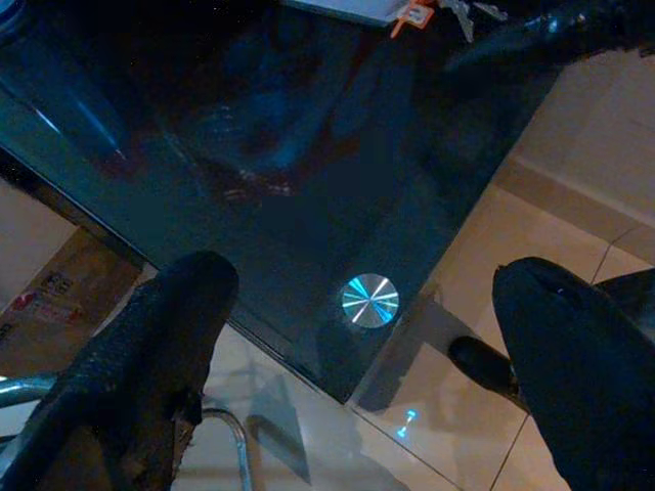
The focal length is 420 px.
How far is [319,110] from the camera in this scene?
0.252 meters

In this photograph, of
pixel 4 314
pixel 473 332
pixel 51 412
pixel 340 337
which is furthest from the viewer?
pixel 473 332

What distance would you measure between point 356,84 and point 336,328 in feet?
0.501

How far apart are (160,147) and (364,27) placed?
0.155m

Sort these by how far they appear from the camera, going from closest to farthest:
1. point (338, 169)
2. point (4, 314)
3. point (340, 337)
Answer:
1. point (340, 337)
2. point (338, 169)
3. point (4, 314)

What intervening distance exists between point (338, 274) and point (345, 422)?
0.578 meters

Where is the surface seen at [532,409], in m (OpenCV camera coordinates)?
(0.041, 0.032, 0.083)

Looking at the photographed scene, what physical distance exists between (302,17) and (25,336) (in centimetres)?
62.7

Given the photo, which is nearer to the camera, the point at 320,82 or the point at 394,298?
the point at 394,298

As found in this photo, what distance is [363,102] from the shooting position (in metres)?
0.251

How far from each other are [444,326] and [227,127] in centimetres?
61.1

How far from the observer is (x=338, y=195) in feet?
0.760

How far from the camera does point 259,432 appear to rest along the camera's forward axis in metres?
0.724

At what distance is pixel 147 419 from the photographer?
0.061 meters

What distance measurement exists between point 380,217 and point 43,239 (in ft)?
1.975

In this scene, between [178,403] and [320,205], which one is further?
[320,205]

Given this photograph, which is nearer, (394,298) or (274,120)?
(394,298)

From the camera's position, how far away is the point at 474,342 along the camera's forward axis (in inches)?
28.87

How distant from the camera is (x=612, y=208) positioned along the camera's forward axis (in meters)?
0.742

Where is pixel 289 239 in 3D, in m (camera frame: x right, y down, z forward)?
(-0.022, -0.006, 0.224)

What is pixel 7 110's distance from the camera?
0.272 meters

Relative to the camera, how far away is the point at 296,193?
234 mm

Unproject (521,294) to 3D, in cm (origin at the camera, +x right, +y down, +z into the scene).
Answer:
(4.1, 0.9, 8.7)
